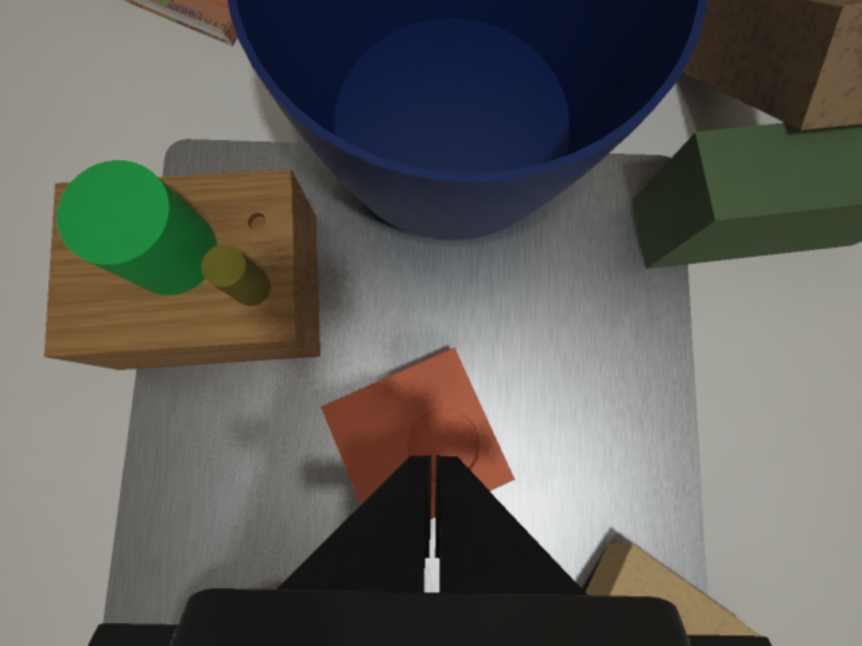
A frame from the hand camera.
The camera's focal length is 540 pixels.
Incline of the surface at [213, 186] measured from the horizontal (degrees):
0
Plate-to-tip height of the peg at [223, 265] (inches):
1.4
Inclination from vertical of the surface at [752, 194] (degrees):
90
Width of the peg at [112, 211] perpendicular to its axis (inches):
1.7
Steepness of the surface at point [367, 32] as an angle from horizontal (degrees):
77
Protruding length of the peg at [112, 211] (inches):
1.9
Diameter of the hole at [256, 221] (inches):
0.3
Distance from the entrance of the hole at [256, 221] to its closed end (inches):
0.2
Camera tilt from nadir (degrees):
11
